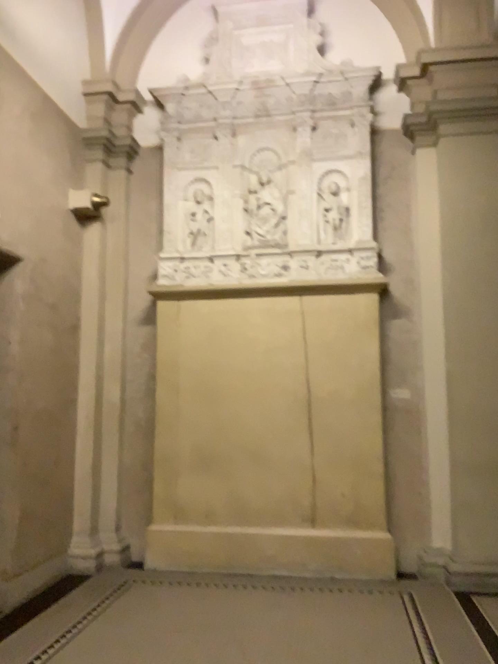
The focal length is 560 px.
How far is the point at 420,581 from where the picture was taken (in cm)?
472

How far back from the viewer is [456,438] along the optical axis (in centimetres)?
482

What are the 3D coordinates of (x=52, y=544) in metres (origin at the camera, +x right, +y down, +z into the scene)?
(-1.69, 1.83, 4.78)

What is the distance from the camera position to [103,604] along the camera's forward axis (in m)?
4.22

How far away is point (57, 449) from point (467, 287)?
12.7ft

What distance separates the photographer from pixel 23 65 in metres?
4.51

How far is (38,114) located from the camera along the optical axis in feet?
15.7

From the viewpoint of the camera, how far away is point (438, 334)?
4965mm

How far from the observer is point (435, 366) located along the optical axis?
16.4 feet

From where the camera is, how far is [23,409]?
4.45 meters

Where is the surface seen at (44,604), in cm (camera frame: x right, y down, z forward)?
(-157, 209, 426)

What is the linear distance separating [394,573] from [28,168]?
4.68 m

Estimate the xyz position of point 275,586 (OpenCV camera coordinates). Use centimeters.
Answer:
(21, 212, 463)

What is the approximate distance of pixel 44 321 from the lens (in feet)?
15.7
